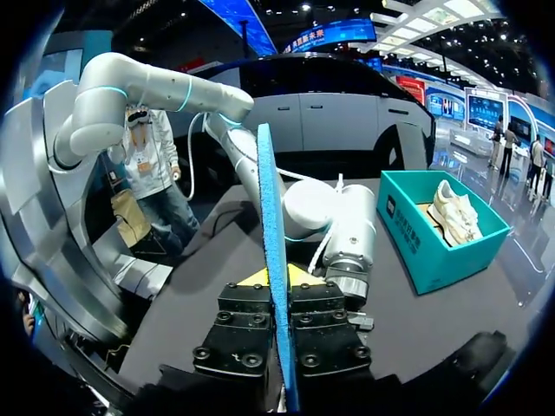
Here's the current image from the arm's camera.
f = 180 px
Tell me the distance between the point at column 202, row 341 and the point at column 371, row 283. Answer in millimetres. approximately 375 millimetres
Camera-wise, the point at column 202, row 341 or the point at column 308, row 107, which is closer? the point at column 202, row 341
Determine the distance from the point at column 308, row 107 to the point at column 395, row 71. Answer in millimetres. approximately 4701 millimetres
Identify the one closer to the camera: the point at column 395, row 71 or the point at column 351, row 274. the point at column 351, row 274
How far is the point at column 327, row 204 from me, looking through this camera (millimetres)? approximately 343 millimetres
